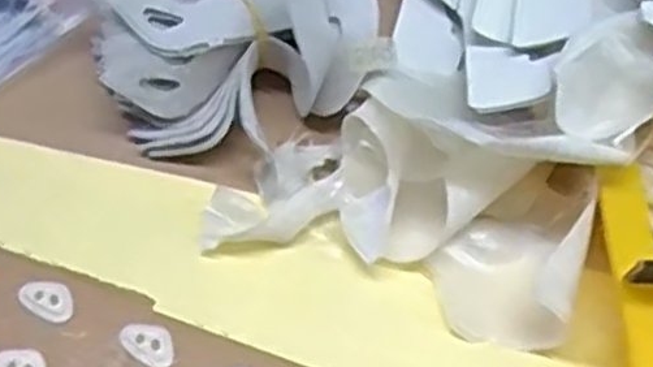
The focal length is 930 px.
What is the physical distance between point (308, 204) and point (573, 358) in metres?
0.128

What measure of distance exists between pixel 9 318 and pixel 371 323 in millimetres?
152

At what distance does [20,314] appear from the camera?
38.3 cm

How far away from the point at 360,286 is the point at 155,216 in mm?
97

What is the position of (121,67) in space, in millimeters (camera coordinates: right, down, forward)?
(-94, -53, 420)

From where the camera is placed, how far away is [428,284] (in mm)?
404

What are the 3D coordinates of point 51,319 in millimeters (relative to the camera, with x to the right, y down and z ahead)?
(-115, 57, 383)

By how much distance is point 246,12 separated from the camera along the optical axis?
0.425 m

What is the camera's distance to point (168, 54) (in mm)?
420

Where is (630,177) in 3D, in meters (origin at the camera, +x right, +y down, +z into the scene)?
(0.125, -0.003, 0.392)

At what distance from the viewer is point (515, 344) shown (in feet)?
1.293

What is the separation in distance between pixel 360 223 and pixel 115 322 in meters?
0.113

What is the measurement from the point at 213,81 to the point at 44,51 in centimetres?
9.3

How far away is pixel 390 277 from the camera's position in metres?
0.405

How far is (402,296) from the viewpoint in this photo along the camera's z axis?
1.317 feet

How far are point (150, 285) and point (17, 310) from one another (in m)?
0.056

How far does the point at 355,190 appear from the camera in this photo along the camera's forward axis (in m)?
0.420

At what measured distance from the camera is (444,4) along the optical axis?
48.0 cm

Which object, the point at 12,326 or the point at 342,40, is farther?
the point at 342,40

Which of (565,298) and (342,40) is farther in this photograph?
(342,40)
